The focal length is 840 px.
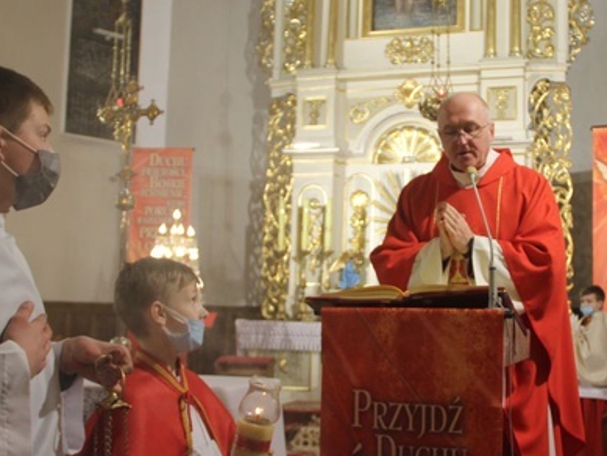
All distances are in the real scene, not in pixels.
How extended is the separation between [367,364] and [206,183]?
31.0ft

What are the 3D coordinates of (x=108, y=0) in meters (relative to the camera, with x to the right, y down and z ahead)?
(-2.47, -2.91, 11.18)

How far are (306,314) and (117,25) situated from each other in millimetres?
4412

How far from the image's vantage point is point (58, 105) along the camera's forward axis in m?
10.5

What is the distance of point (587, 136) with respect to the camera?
10.6 m

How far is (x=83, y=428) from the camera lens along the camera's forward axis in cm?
249

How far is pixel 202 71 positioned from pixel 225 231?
7.42 feet

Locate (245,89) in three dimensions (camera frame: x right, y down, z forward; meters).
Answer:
(-0.81, -1.97, 12.19)

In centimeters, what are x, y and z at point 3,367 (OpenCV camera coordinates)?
(-63, 29, 187)

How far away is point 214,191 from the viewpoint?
38.9 ft

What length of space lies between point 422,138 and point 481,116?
7.09 metres

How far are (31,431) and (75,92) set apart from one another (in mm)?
9324

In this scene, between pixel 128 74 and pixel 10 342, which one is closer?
pixel 10 342

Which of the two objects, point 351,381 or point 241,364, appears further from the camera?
point 241,364

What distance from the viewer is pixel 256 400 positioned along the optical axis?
237 centimetres

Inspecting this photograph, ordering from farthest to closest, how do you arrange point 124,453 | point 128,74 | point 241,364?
1. point 128,74
2. point 241,364
3. point 124,453

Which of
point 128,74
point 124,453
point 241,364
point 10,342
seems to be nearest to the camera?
point 10,342

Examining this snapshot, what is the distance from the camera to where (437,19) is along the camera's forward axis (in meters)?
10.5

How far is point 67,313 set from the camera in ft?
32.9

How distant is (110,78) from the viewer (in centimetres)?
1116

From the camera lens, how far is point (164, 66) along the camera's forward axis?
11.7m

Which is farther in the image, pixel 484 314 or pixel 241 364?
pixel 241 364

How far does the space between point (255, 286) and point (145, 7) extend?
159 inches
